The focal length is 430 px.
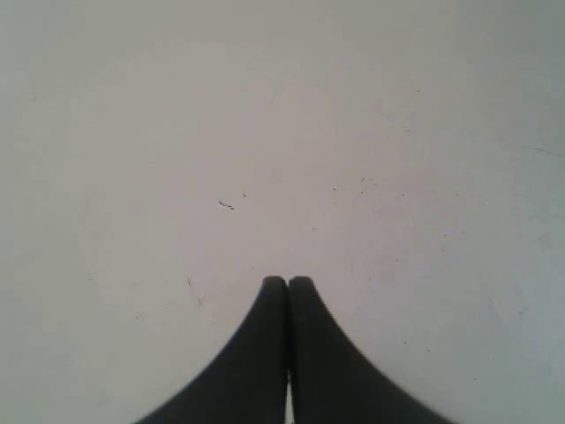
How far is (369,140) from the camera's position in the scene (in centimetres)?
37.8

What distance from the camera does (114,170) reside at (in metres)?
0.356

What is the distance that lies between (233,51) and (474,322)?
1.233 ft

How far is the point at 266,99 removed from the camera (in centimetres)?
42.6

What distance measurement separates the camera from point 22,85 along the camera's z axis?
45.3cm

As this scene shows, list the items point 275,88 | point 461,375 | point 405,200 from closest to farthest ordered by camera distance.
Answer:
1. point 461,375
2. point 405,200
3. point 275,88

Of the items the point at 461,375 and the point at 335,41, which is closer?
the point at 461,375

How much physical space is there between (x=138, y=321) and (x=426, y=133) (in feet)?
0.908

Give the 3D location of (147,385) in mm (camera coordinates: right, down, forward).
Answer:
(-71, 103, 235)

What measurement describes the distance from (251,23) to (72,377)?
0.445 metres

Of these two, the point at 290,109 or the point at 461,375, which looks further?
the point at 290,109

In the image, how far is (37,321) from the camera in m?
0.262

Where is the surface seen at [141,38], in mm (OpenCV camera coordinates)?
(-167, -184, 523)

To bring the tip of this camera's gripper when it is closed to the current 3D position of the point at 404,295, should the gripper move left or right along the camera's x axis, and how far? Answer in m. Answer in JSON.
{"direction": "right", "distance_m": 0.074}

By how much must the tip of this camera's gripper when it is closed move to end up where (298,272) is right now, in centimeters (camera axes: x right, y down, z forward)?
(1.0, 2.0, 16.1)

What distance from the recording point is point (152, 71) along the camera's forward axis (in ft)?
1.538

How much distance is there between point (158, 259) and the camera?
0.291m

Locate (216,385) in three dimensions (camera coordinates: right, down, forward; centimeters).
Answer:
(-1.0, 3.0, 6.8)

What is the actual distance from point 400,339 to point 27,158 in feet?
1.066

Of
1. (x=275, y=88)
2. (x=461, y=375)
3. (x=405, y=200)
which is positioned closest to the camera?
(x=461, y=375)

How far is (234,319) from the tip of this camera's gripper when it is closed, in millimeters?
149

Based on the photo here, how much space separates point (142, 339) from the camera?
0.829ft

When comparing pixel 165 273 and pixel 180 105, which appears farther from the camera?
pixel 180 105

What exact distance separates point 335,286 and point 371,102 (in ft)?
0.704

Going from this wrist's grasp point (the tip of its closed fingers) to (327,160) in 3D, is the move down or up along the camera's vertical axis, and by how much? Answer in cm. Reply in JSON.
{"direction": "up", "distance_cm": 5.9}

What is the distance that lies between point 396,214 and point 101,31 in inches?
17.06

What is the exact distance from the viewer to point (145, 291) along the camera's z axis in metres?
0.274
